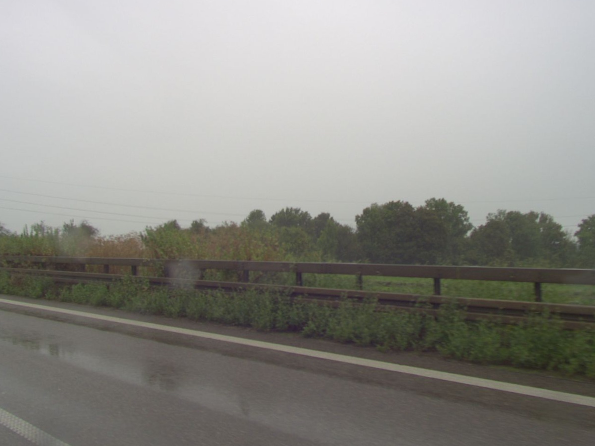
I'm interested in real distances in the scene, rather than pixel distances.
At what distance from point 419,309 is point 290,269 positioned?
257 centimetres

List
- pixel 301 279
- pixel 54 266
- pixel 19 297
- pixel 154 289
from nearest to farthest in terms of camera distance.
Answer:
pixel 301 279 < pixel 154 289 < pixel 19 297 < pixel 54 266

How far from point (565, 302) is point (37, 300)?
1304cm

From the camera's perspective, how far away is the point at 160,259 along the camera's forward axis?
11.1 m

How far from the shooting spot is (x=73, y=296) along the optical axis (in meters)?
12.8

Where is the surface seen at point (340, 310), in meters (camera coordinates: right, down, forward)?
(0.68, 1.36, 7.87)

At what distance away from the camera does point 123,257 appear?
1325 cm

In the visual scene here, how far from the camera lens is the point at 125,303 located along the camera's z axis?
38.0 ft

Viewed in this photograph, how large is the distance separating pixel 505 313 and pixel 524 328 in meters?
0.40

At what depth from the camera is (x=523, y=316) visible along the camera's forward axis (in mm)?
6323

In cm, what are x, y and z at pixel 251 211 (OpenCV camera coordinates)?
(-98, -24, 1027)

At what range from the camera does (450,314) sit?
6.72 m

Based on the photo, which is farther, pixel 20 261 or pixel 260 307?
pixel 20 261

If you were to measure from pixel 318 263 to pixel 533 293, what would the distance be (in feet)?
12.5

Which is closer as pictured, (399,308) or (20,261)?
(399,308)

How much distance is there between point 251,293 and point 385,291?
2.59m

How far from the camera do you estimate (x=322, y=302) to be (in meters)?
8.16

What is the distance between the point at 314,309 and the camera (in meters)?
8.20

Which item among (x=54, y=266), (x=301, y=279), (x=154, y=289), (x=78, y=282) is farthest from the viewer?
(x=54, y=266)

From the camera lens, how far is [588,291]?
6.61m

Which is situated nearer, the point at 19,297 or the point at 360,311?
the point at 360,311

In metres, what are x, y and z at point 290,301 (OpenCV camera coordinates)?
(-0.13, 1.35, 8.63)

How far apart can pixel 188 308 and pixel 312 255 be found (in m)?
2.81
